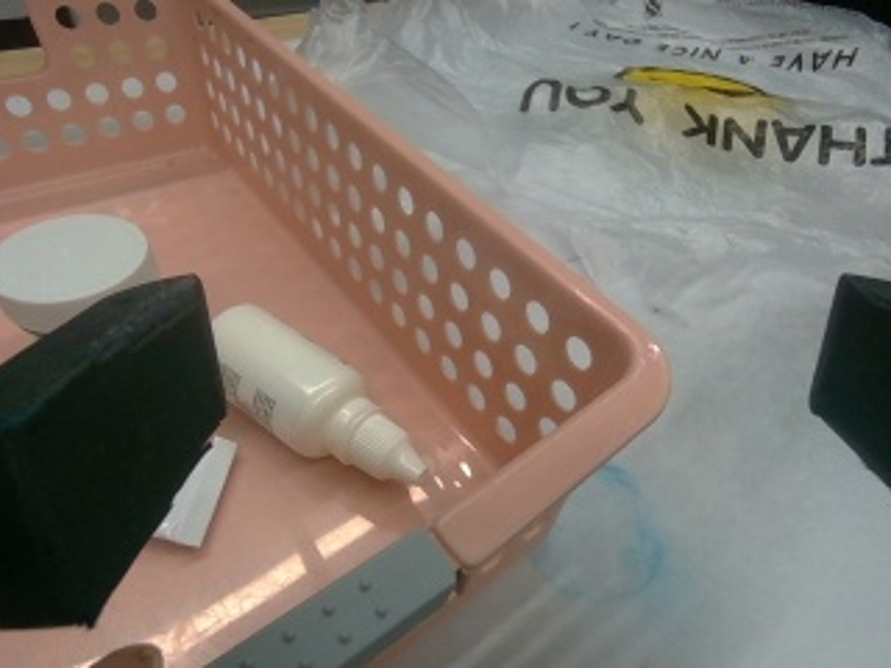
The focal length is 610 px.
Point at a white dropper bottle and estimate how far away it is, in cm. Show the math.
Pixel: (293, 385)
Endpoints: (287, 445), (341, 363)
Apparent size = √((341 − 287)² + (445 − 363)²) = 98 px
Physical size ≈ 2.9 cm
Depth = focal length × physical size ÷ apparent size = 610 × 2.9 ÷ 98 = 18.1 cm
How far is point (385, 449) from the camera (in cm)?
17.5
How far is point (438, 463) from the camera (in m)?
0.199
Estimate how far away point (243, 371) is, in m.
0.183
